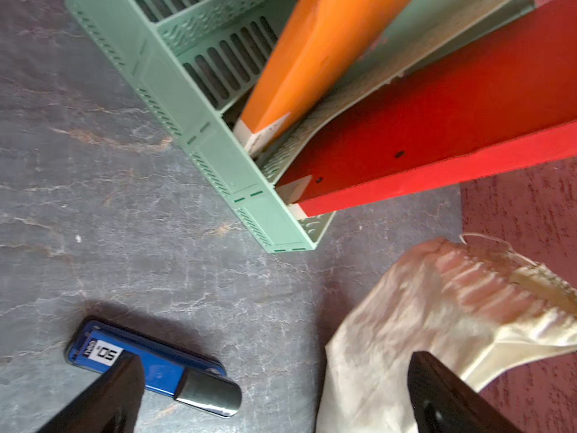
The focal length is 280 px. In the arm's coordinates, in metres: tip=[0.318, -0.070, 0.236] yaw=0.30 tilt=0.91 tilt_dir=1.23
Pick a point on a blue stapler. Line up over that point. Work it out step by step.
Blue stapler: pixel (184, 375)
Going straight down, the gripper lands at: (134, 308)
Gap right in the picture ≈ 0.034 m
Gap up in the picture ≈ -0.049 m
Picture right, in the arm's axes = (cos(yaw), sin(yaw)) = (cos(0.30), sin(0.30)) = (0.955, 0.296)
Picture up, in the arm's axes = (-sin(yaw), cos(yaw)) = (-0.296, 0.955)
Move = gap right * picture right + gap up * picture up = 0.034 * (0.955, 0.296) + (-0.049) * (-0.296, 0.955) = (0.047, -0.037) m
Target = tip + move = (0.318, -0.070) + (0.047, -0.037) = (0.365, -0.107) m
Length of the move = sqrt(0.047^2 + (-0.037)^2) = 0.060 m
Lined up to begin with (within 0.02 m)? 0.060 >= 0.02, so no
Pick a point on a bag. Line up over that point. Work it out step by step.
Bag: pixel (475, 304)
Going straight down, the gripper lands at: (134, 308)
Gap right in the picture ≈ 0.240 m
Gap up in the picture ≈ 0.003 m
Picture right, in the arm's axes = (cos(yaw), sin(yaw)) = (cos(0.30), sin(0.30)) = (0.955, 0.296)
Picture up, in the arm's axes = (-sin(yaw), cos(yaw)) = (-0.296, 0.955)
Move = gap right * picture right + gap up * picture up = 0.240 * (0.955, 0.296) + 0.003 * (-0.296, 0.955) = (0.228, 0.074) m
Target = tip + move = (0.318, -0.070) + (0.228, 0.074) = (0.546, 0.004) m
Length of the move = sqrt(0.228^2 + 0.074^2) = 0.240 m
Lined up to begin with (within 0.02 m)? 0.240 >= 0.02, so no
